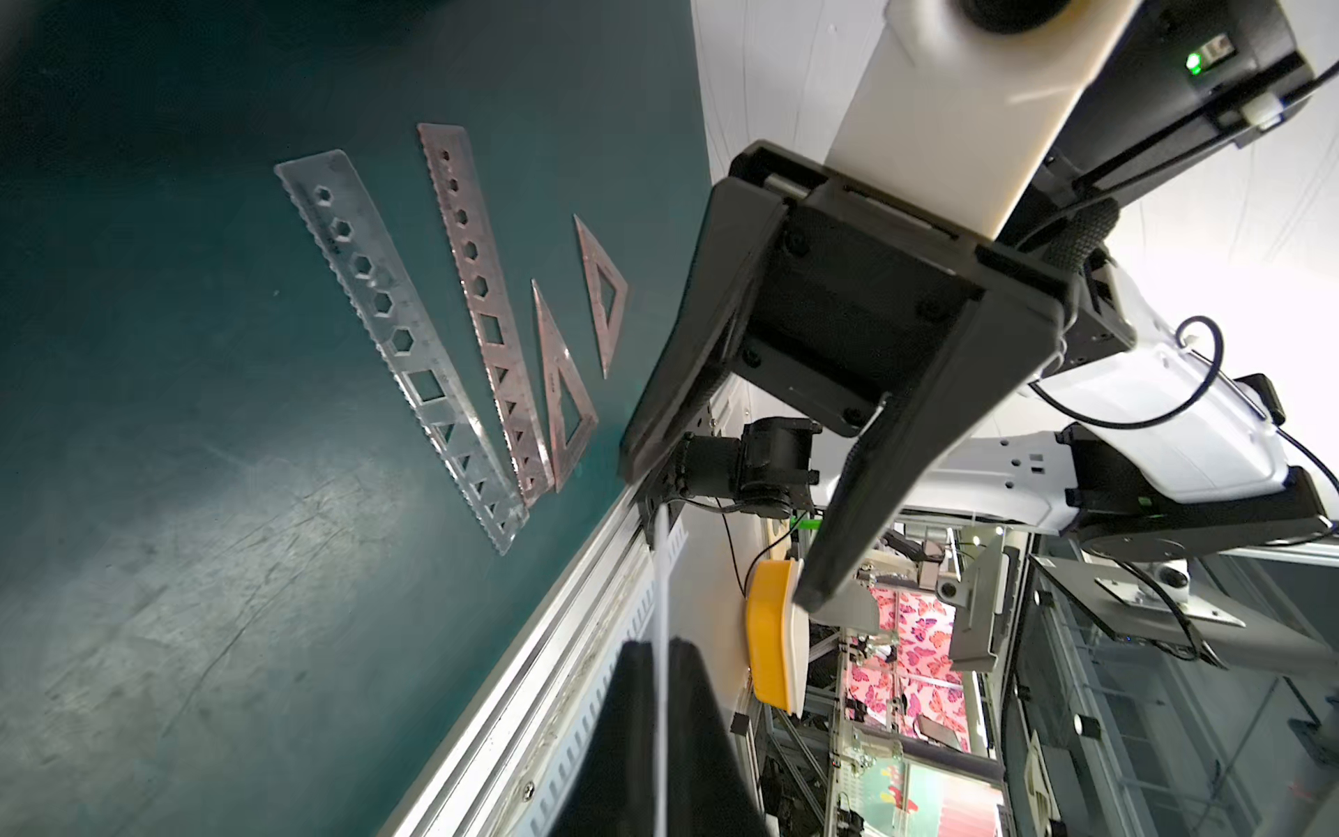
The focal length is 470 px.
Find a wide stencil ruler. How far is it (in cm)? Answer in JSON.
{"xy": [323, 184], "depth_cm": 18.9}
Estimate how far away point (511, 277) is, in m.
0.29
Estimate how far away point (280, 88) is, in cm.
17.5
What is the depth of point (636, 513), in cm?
43.6
